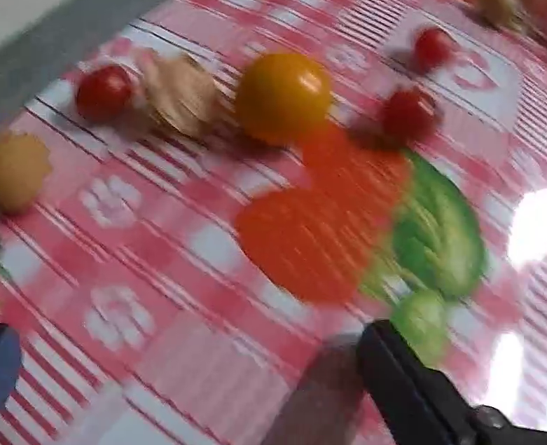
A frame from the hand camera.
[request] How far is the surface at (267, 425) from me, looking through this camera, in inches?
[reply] ~4.2 inches
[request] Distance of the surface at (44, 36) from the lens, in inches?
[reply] ~5.3 inches
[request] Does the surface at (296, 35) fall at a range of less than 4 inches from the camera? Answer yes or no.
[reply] no
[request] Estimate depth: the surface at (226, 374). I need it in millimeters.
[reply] ~113 millimeters
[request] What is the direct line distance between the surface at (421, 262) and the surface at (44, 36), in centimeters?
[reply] ~15.9 centimeters
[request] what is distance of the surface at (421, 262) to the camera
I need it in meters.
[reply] ~0.139 meters
